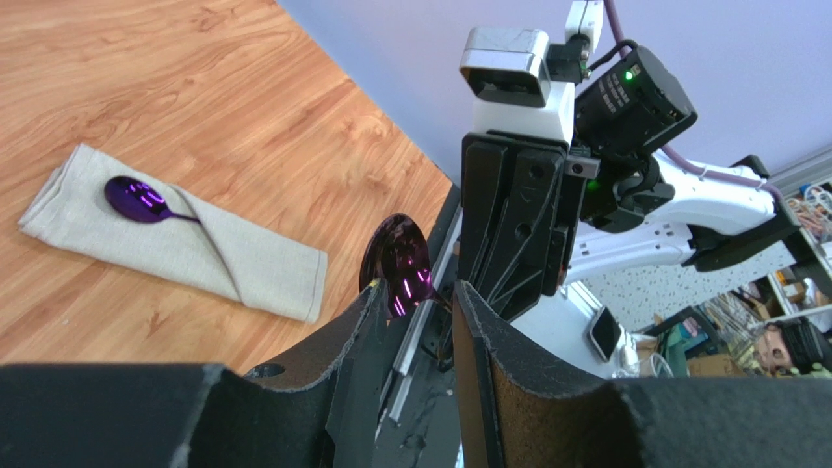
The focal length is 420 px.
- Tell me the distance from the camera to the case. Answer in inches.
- 15in
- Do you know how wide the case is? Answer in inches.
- 3in
